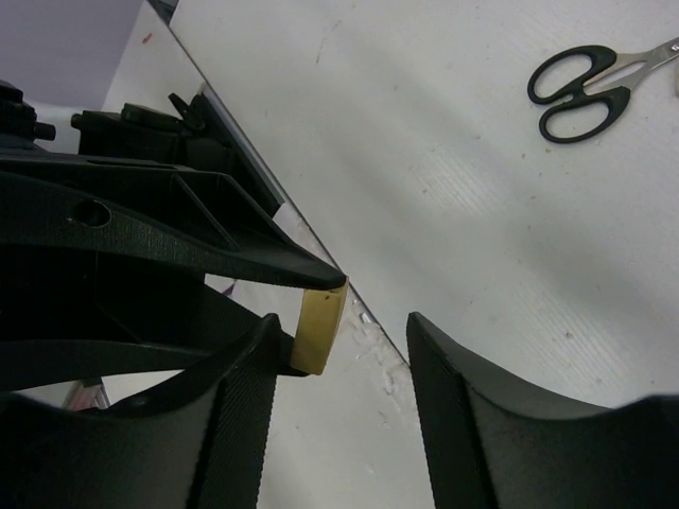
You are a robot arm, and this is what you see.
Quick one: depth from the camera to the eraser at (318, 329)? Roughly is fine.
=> 14 centimeters
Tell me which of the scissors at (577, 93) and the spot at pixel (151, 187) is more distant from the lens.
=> The scissors at (577, 93)
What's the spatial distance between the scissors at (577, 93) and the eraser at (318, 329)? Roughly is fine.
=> 23 centimeters
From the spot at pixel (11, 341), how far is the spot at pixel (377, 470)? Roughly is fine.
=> 31 centimeters
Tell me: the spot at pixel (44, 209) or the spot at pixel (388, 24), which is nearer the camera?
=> The spot at pixel (44, 209)
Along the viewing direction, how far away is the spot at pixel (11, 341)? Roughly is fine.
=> 13 centimeters
